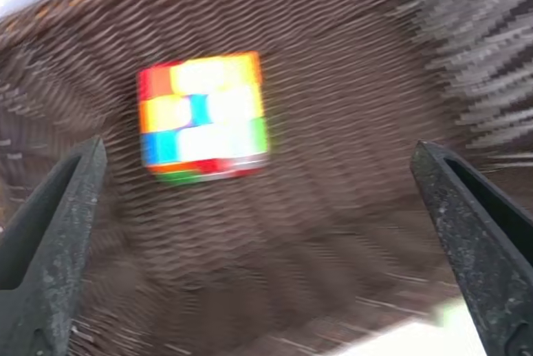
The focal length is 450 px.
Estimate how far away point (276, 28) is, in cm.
28.5
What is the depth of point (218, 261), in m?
0.287
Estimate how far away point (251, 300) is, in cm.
23.6
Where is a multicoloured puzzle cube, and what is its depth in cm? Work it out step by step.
Location: (200, 101)
Edge pixels: (140, 126), (263, 112)
Size in pixels = √((263 − 140)² + (126 − 112)²) = 124 px
Real size ≈ 6.8 cm
Depth = focal length × real size / size in pixels = 450 × 6.8 / 124 = 24.7 cm
